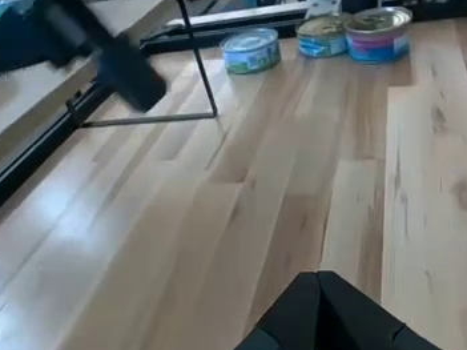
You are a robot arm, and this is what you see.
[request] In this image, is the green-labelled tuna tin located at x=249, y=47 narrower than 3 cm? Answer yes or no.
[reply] No
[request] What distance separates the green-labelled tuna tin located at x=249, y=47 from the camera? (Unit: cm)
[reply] About 59.4 cm
